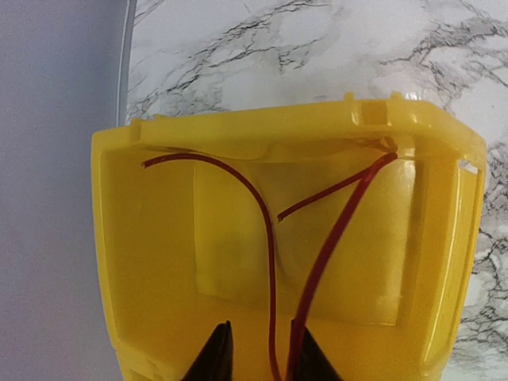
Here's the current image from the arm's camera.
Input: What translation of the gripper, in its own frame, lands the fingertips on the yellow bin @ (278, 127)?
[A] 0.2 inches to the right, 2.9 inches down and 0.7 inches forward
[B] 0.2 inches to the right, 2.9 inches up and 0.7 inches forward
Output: [B]
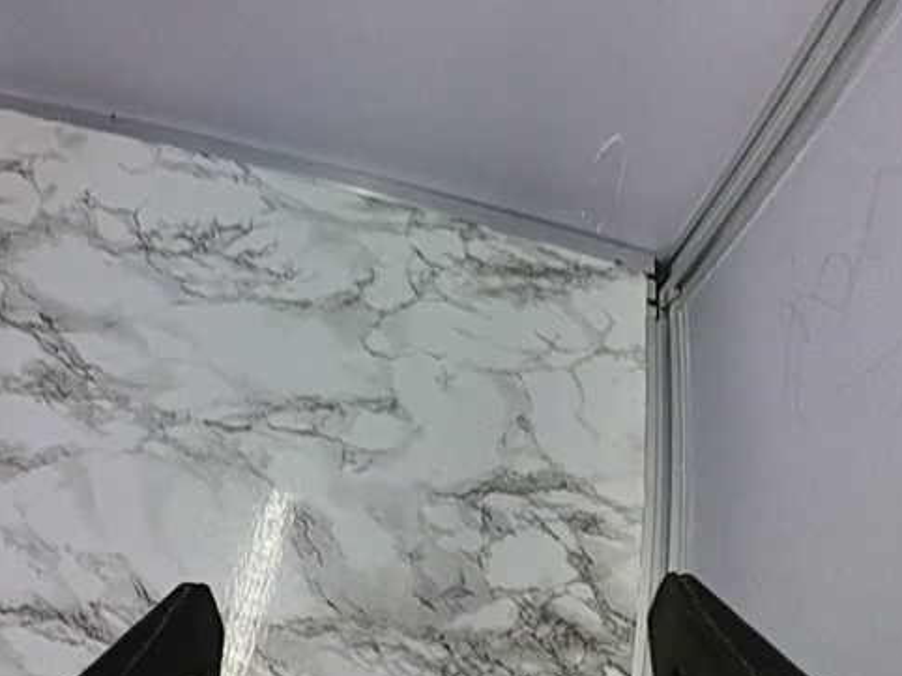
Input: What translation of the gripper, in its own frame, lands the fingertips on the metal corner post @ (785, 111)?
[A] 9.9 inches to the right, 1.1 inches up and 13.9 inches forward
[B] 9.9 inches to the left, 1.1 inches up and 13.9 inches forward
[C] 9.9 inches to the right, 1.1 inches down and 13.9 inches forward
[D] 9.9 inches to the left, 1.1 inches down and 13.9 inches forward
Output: [A]
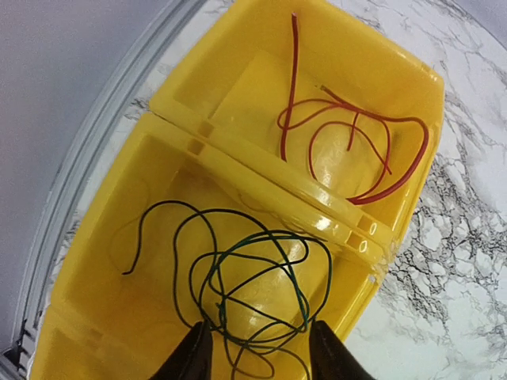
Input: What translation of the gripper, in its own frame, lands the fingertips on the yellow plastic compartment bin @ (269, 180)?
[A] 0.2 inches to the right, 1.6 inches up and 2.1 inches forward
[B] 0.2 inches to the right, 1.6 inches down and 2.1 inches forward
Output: [A]
